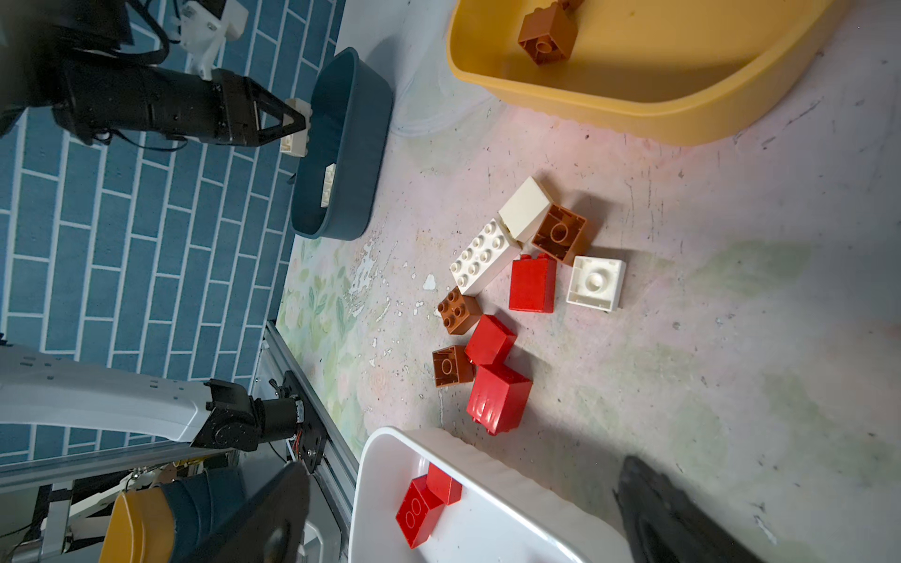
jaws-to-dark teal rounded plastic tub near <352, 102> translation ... Left by 13.2 centimetres / up by 10.7 centimetres / forward by 39.5 centimetres
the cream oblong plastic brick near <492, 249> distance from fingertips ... 20.1 centimetres
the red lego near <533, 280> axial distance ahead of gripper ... 16.2 centimetres
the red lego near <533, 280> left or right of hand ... Right
